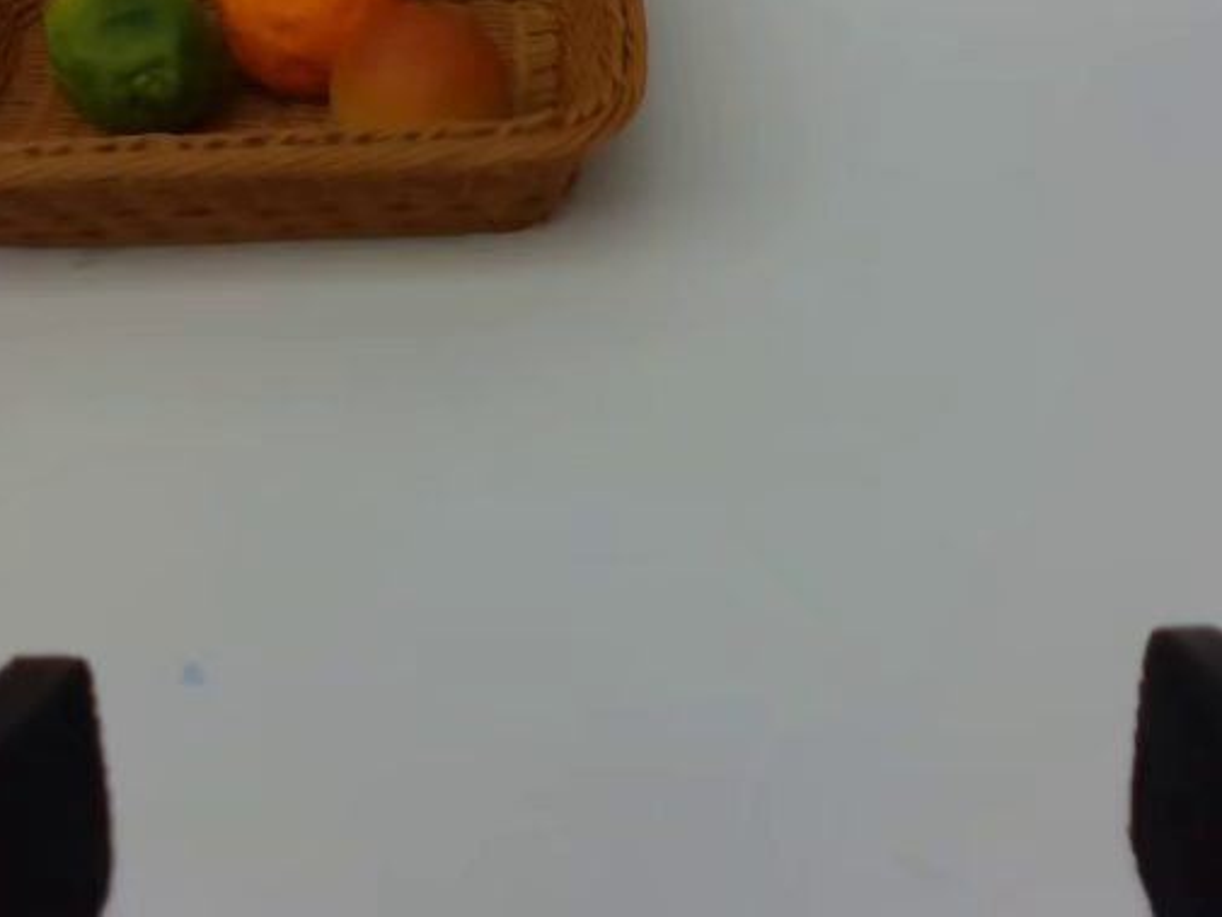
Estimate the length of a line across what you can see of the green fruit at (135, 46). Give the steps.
Actual span ≈ 6.3 cm
Opposite edges: (55, 74), (214, 19)
Apparent span = √((214 - 55)² + (74 - 19)²) = 168 px
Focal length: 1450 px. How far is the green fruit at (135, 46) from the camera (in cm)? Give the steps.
Depth = focal length × actual span / apparent span = 1450 × 6.3 / 168 = 54.4 cm
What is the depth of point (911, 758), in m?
0.39
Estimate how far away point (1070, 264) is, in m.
0.52
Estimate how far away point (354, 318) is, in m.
0.52
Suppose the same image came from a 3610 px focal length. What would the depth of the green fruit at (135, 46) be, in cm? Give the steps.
Depth = focal length × actual span / apparent span = 3610 × 6.3 / 168 = 135.4 cm
